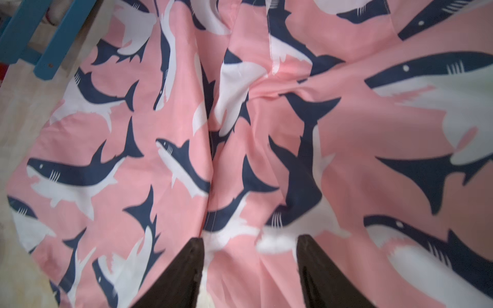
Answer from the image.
> How far would my fingertips travel in a straight line to get to the fabric seen at [247, 124], in inches?
approx. 4.5 inches
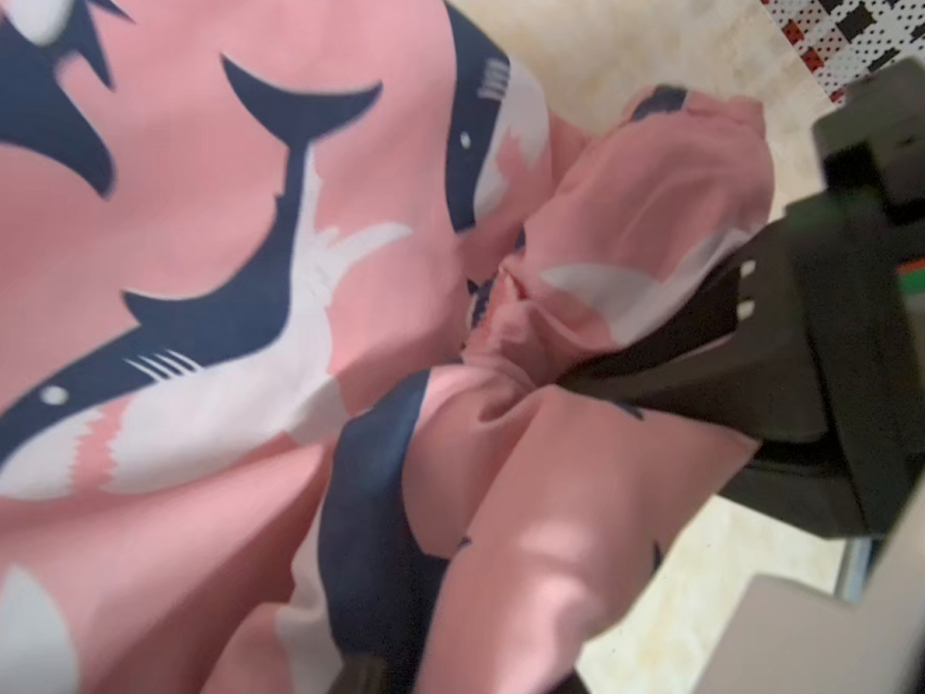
> How far would my fingertips travel in a straight line to get to the fabric seen at [166, 261], in inches?
approx. 4.5 inches
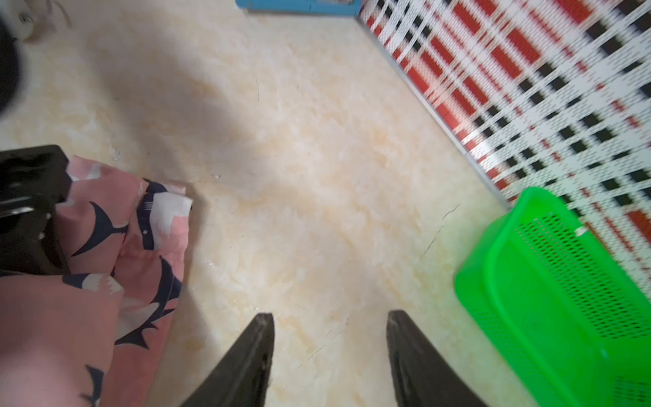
> How far would my fingertips travel in a straight line to get to the fabric seen at [130, 252], in inches?
approx. 10.7 inches
